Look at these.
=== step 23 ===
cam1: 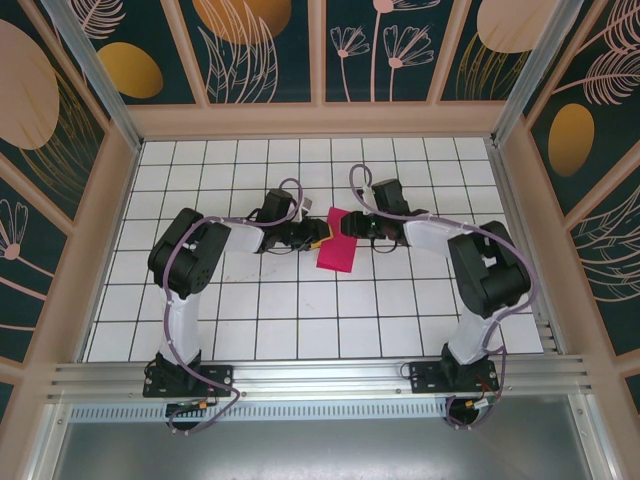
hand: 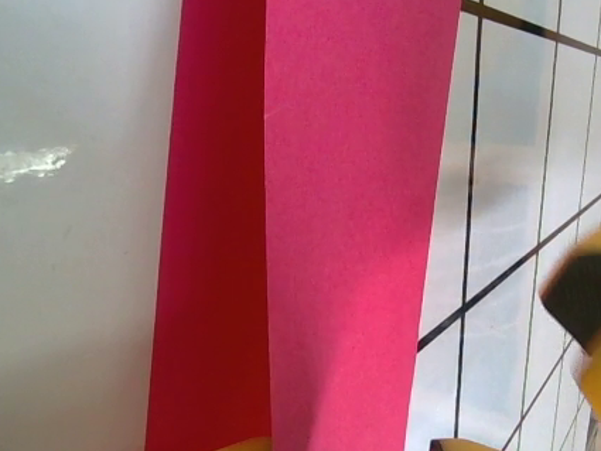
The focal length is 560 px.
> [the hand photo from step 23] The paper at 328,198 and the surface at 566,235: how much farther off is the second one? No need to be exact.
21 centimeters.
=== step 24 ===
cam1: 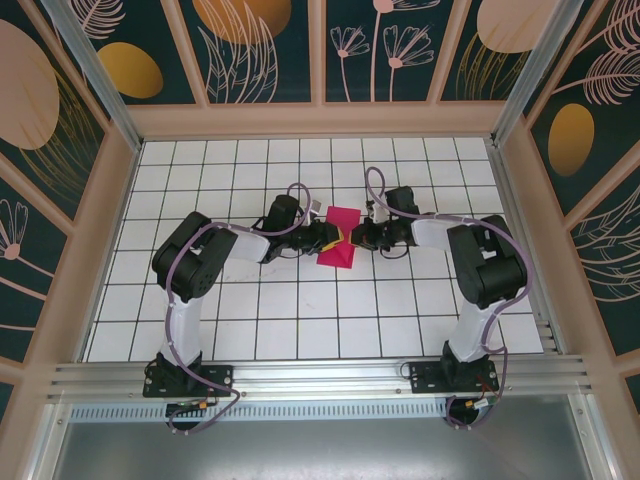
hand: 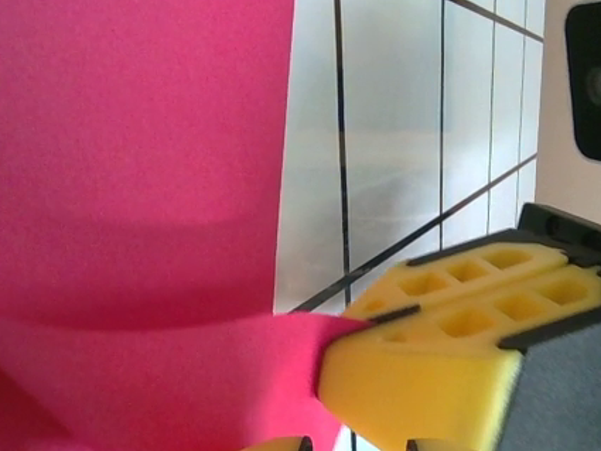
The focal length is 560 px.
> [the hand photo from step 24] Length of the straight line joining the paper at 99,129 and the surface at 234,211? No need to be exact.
4 centimeters.
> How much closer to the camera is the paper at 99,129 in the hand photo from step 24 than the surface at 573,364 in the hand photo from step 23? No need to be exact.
32 centimeters.
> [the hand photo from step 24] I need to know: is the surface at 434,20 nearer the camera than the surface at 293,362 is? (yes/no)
No.
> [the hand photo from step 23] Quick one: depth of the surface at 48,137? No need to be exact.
7 centimeters.
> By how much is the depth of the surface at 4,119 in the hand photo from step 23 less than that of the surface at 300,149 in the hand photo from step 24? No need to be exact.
9 centimeters.
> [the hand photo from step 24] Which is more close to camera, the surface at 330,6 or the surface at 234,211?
The surface at 234,211.
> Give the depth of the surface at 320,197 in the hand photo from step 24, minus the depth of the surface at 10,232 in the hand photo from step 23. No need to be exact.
9 centimeters.
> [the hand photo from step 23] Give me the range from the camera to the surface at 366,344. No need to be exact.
13 centimeters.
